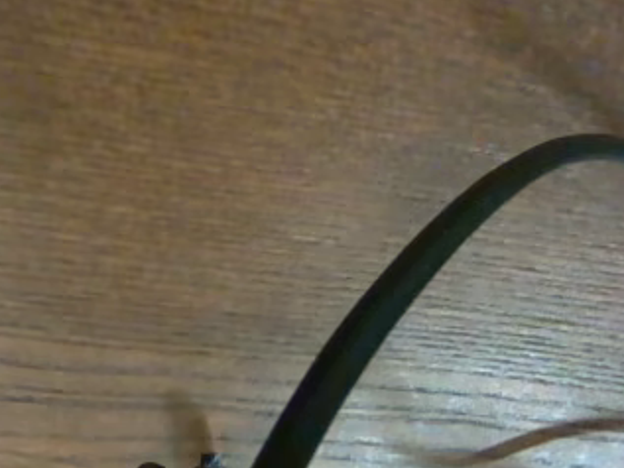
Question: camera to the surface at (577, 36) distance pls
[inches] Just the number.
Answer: 5.4

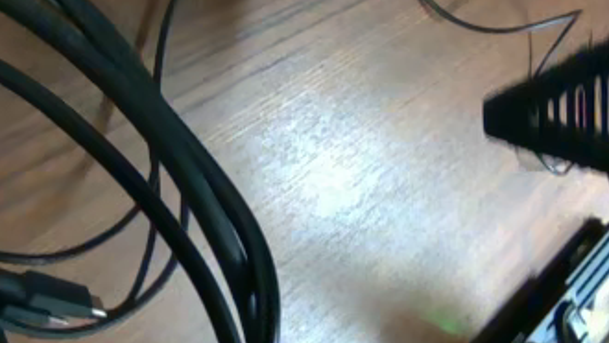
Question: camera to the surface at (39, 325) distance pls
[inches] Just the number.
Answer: 9.3

